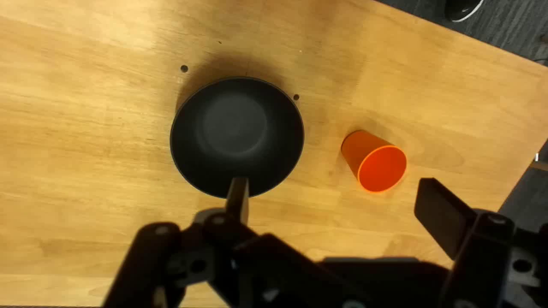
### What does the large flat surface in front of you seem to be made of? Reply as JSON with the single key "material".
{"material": "wood"}

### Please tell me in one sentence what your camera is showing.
A black bowl and an orange cup are on a light wooden tabletop, with dark gripper parts along the bottom of the view.

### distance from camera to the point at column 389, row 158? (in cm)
48.6 cm

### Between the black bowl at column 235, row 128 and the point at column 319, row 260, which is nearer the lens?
The black bowl at column 235, row 128

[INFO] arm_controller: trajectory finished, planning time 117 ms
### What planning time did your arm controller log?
117 ms

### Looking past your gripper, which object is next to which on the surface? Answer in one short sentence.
An orange cup is next to a black bowl.

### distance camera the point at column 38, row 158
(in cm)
43.0 cm

